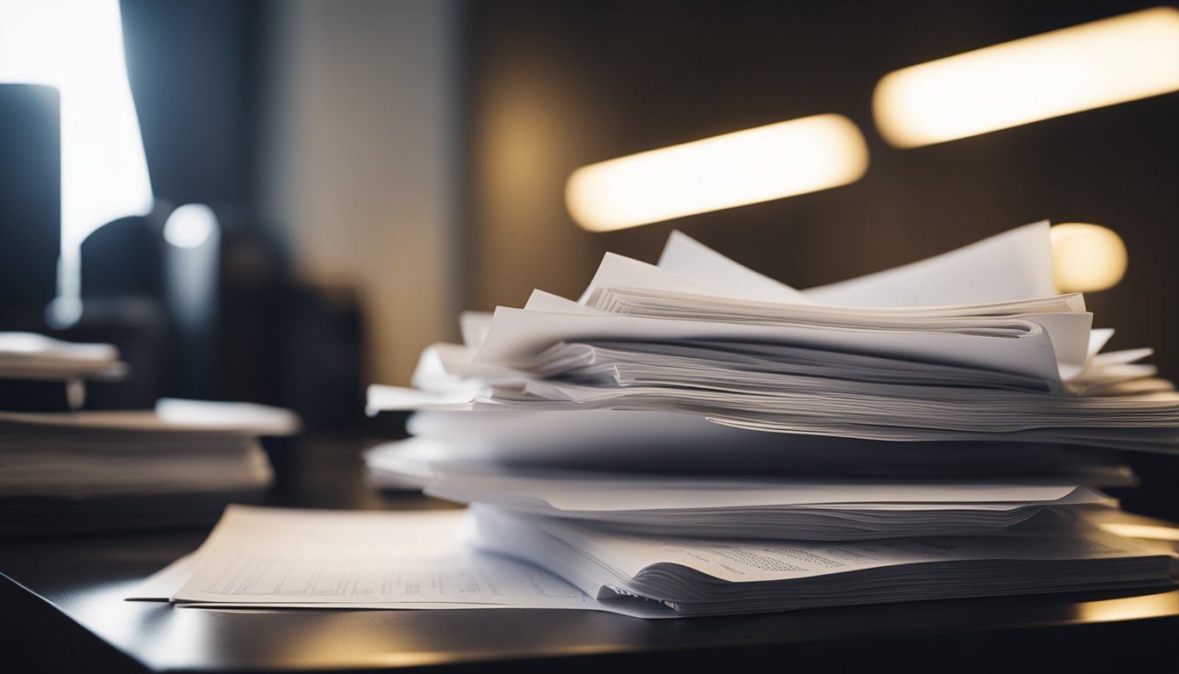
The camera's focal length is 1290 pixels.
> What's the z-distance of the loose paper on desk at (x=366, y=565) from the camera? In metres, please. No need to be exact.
0.55 metres
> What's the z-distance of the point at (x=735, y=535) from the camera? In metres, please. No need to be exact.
0.50 metres
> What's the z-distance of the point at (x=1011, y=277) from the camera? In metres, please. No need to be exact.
0.59 metres
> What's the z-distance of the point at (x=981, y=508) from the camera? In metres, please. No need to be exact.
0.49 metres
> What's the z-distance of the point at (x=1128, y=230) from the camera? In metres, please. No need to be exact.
0.71 metres
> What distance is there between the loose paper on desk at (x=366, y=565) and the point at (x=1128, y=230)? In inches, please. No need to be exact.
18 inches
